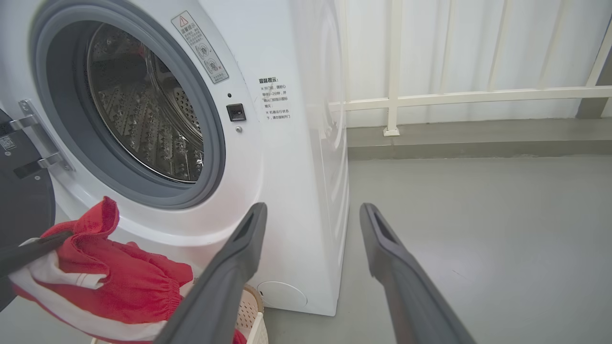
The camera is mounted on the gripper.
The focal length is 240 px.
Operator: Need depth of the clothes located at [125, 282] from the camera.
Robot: Approx. 24.9 cm.
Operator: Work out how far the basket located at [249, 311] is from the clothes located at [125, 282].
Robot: Approx. 28.0 cm.
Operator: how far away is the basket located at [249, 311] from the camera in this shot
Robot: Approx. 47.4 cm.
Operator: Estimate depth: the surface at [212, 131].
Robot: Approx. 32.9 cm.
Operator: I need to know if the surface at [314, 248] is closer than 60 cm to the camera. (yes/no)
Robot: Yes.
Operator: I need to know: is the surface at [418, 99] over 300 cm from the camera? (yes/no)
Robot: No.
